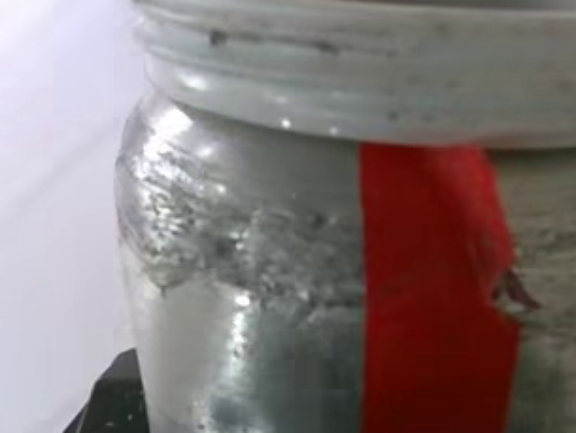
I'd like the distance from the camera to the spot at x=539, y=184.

roughly 5.5 cm

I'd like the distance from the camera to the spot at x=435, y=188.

roughly 5.4 cm

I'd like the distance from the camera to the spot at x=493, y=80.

roughly 5.3 cm

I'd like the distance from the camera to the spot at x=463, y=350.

roughly 5.3 cm

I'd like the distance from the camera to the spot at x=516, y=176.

roughly 5.5 cm

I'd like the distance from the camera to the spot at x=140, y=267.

roughly 6.1 cm

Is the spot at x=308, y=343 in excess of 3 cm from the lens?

yep

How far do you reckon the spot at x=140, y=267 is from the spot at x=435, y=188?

roughly 2.4 cm

